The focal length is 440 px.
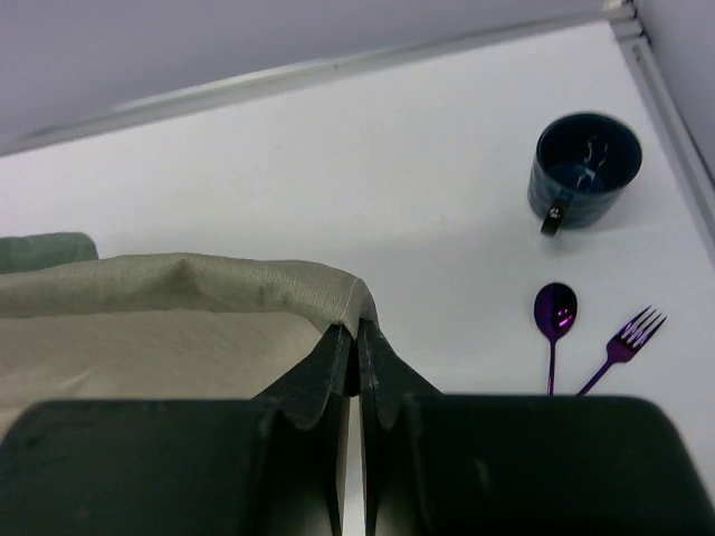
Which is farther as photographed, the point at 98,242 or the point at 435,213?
the point at 98,242

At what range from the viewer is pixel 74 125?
671 millimetres

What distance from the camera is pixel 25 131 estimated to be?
0.69m

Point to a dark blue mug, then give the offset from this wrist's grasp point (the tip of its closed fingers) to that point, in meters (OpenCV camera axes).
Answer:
[587, 168], offset (0.242, -0.123, 0.304)

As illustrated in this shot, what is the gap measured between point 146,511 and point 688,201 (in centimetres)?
55.9

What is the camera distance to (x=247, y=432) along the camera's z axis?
3.3cm

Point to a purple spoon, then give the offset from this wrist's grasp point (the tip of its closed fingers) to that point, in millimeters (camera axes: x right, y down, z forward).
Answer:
(555, 318), offset (190, 28, 262)

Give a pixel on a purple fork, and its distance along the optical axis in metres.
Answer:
(626, 341), 0.409 metres

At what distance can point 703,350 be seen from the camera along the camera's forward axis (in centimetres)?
39.7

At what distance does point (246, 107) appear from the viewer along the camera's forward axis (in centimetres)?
60.7

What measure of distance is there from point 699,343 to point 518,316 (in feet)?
0.52

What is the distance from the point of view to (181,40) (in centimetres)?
56.6

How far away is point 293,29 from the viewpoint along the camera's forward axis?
56.6 centimetres

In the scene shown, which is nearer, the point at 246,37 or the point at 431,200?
the point at 431,200

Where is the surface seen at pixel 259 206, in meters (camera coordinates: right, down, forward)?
(-0.115, -0.074, 0.542)

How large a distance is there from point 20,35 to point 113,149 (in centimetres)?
16.1

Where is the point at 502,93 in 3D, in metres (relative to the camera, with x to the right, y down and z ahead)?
(0.181, -0.211, 0.534)

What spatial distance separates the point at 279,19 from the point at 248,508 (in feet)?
2.04

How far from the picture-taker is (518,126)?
0.51 metres
